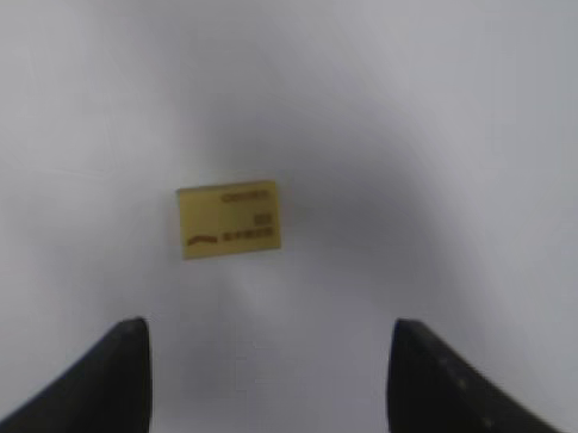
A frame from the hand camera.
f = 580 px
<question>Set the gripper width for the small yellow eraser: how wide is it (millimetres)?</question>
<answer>21 mm</answer>
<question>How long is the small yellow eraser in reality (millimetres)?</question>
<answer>31 mm</answer>
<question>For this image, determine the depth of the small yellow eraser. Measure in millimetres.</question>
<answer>183 mm</answer>
